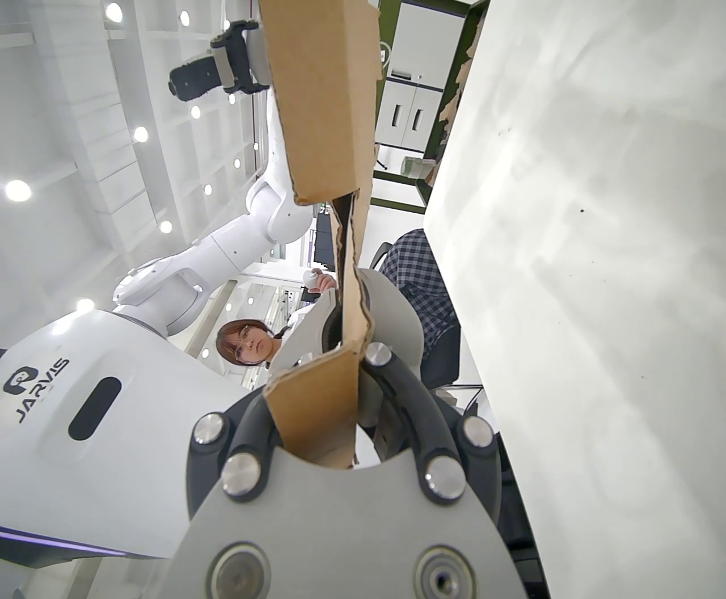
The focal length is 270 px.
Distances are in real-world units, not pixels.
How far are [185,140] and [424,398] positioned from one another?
5.761m

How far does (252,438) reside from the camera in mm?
63

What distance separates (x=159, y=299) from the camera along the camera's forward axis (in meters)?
0.461

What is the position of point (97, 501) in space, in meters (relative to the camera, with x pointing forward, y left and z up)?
(0.238, 0.252, -0.215)

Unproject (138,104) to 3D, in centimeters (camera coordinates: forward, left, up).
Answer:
(370.2, 312.7, 265.0)

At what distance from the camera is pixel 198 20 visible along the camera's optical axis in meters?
4.138

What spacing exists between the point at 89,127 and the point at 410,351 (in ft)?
16.364

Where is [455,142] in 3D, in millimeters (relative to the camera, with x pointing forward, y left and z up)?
(488, -191, 267)

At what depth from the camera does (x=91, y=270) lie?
3428 mm

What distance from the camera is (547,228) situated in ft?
0.838

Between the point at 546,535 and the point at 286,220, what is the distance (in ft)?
1.676

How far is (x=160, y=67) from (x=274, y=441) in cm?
571.7

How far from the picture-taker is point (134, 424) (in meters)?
0.285

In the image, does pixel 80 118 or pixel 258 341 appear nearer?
pixel 258 341

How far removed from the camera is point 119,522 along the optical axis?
0.244m

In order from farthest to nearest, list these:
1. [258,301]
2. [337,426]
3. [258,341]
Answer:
[258,301]
[258,341]
[337,426]

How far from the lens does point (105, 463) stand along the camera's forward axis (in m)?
0.254

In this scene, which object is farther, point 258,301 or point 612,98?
point 258,301

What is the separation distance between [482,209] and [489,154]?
7.9cm

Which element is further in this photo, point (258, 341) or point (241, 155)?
point (241, 155)

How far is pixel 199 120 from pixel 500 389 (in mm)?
6106

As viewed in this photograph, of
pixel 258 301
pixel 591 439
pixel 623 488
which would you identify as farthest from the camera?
pixel 258 301

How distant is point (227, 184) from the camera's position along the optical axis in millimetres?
5696
